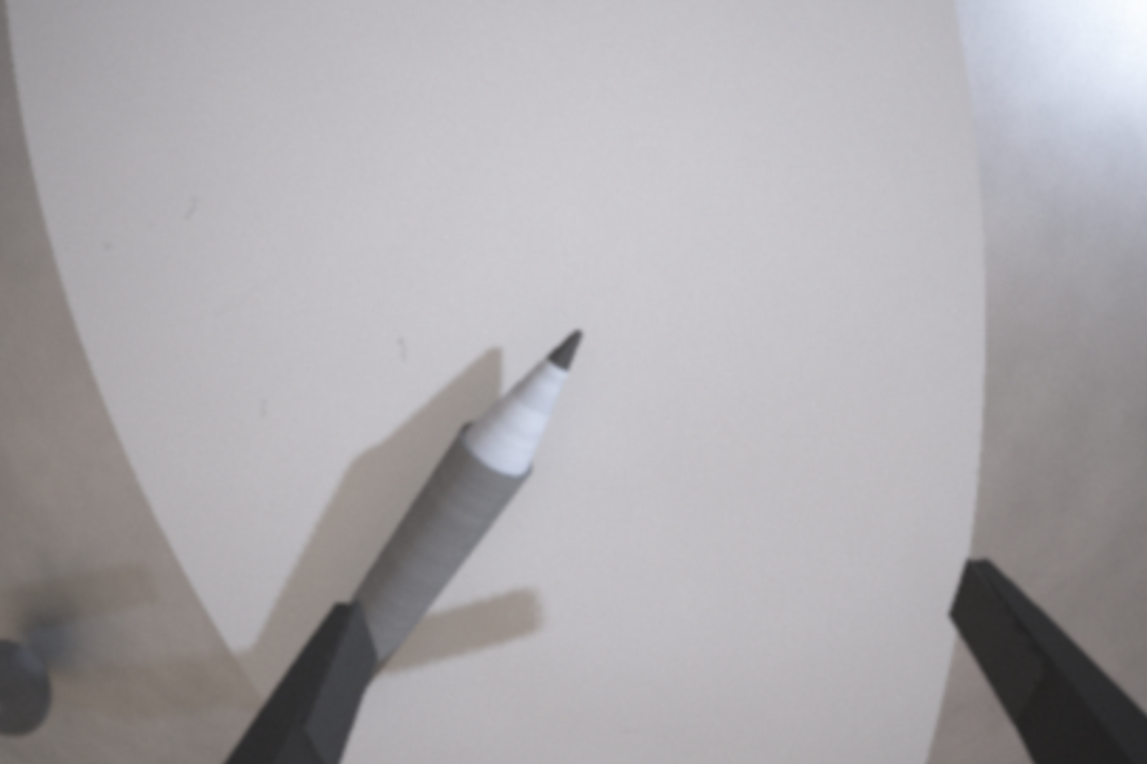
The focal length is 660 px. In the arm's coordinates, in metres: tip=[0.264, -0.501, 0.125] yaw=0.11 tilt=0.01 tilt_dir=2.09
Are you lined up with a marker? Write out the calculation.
Marker: pixel (458, 504)
Going straight down, the gripper lands at: (655, 500)
Offset right in the image ≈ -0.039 m
Offset up in the image ≈ 0.012 m
Image right, in the arm's axes = (cos(yaw), sin(yaw)) = (cos(0.11), sin(0.11)) = (0.994, 0.110)
Image up, in the arm's axes = (-sin(yaw), cos(yaw)) = (-0.110, 0.994)
Move = offset right * image right + offset up * image up = -0.039 * (0.994, 0.110) + 0.012 * (-0.110, 0.994) = (-0.040, 0.008) m
Goal = tip + move = (0.264, -0.501) + (-0.040, 0.008) = (0.224, -0.493) m
Distance to move = sqrt((-0.040)^2 + 0.008^2) = 0.041 m
Lined up (within 0.02 m)? 0.041 >= 0.02, so no
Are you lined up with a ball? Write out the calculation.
Ball: pixel (7, 688)
Going straight down, the gripper lands at: (655, 500)
Offset right in the image ≈ -0.226 m
Offset up in the image ≈ -0.076 m
Image right, in the arm's axes = (cos(yaw), sin(yaw)) = (cos(0.11), sin(0.11)) = (0.994, 0.110)
Image up, in the arm's axes = (-sin(yaw), cos(yaw)) = (-0.110, 0.994)
Move = offset right * image right + offset up * image up = -0.226 * (0.994, 0.110) + (-0.076) * (-0.110, 0.994) = (-0.216, -0.100) m
Goal = tip + move = (0.264, -0.501) + (-0.216, -0.100) = (0.048, -0.601) m
Distance to move = sqrt((-0.216)^2 + (-0.100)^2) = 0.238 m
Lined up (within 0.02 m)? 0.238 >= 0.02, so no
